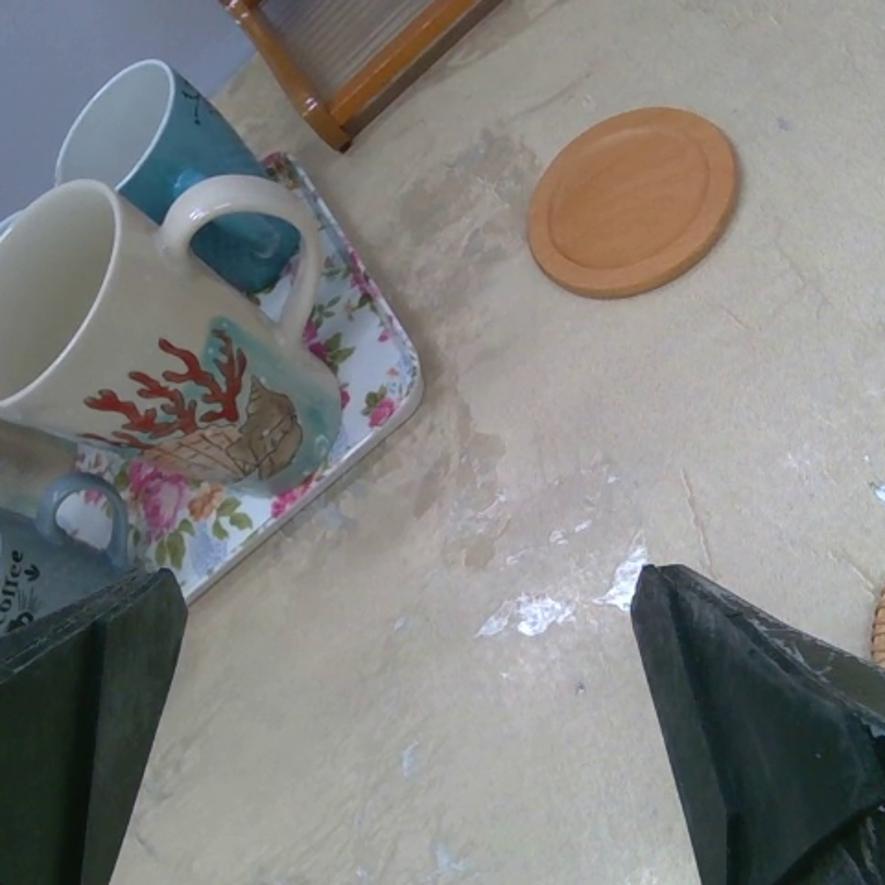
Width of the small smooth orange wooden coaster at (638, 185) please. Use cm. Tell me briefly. 8.8 centimeters, roughly.
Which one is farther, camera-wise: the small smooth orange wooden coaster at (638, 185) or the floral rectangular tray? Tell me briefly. I'd go with the floral rectangular tray.
